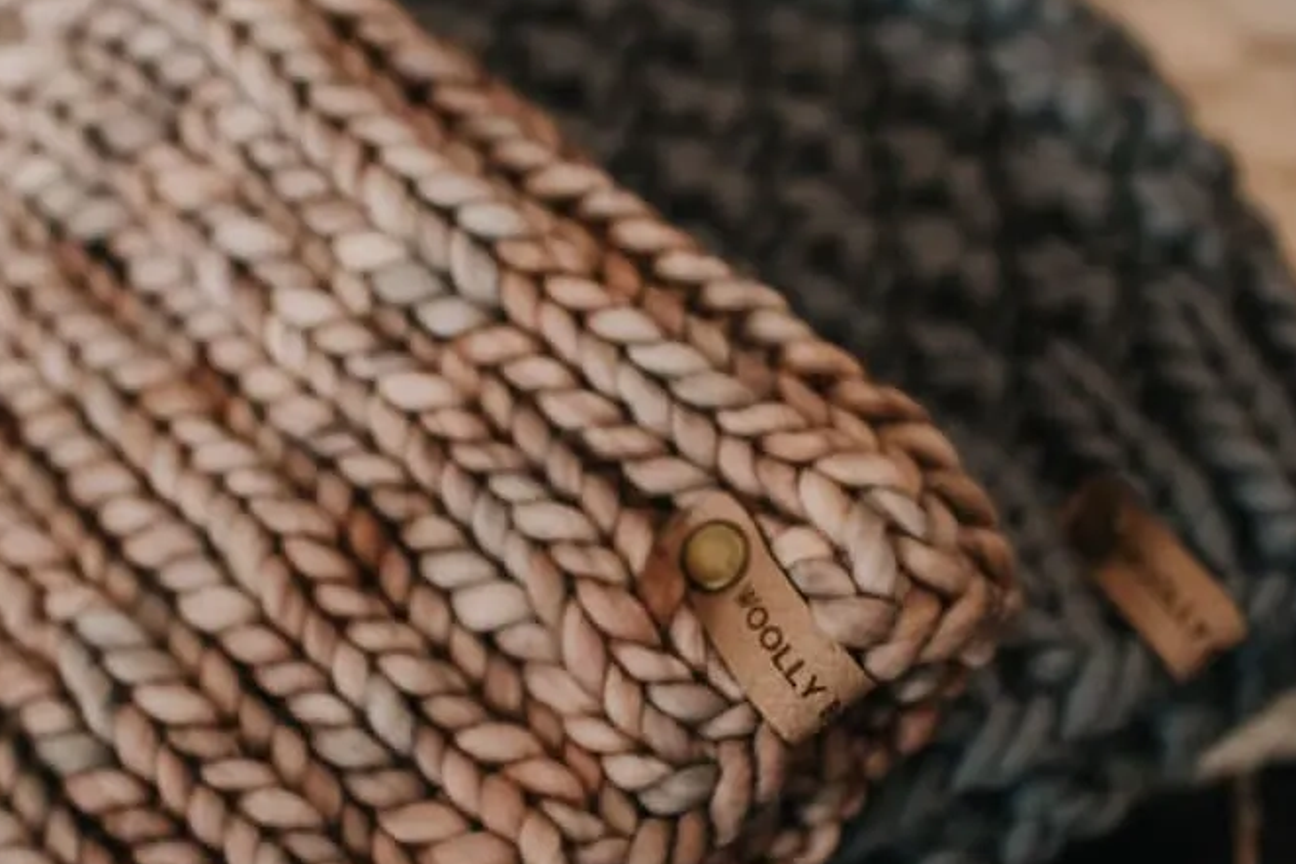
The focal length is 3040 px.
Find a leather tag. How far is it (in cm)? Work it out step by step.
Position in the image: (755, 618)
Endpoints: (677, 518), (831, 720)
Span in the image = sqrt((831 - 677)**2 + (720 - 518)**2) = 254 px
Real span ~ 3.7 cm
Depth = focal length * real span / span in the image = 3040 * 3.7 / 254 = 44.3 cm
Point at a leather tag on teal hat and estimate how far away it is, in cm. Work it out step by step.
Position in the image: (1152, 579)
Endpoints: (1076, 489), (1218, 653)
Span in the image = sqrt((1218 - 1076)**2 + (653 - 489)**2) = 217 px
Real span ~ 3.5 cm
Depth = focal length * real span / span in the image = 3040 * 3.5 / 217 = 49.0 cm
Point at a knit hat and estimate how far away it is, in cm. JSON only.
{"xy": [915, 255], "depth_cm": 51.4}
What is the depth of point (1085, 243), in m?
0.520
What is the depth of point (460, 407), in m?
0.463
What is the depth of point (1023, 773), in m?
0.493
